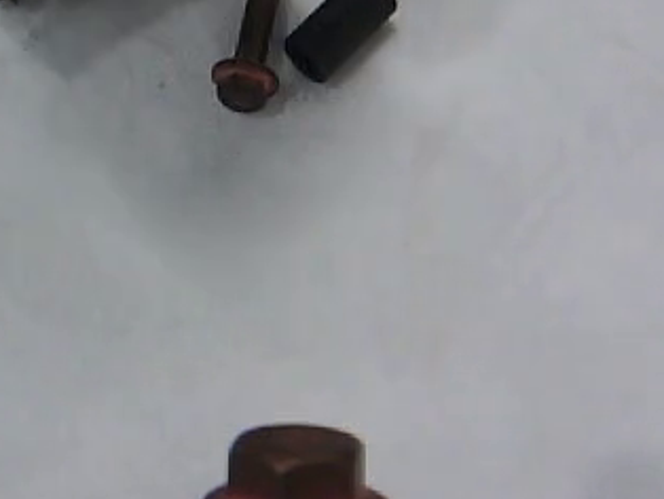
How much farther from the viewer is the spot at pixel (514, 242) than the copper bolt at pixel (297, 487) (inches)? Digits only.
7.2
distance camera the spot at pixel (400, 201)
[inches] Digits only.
11.0
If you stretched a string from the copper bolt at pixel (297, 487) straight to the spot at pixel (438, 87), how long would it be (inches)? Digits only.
8.1
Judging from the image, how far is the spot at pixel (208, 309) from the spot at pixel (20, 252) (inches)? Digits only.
2.1
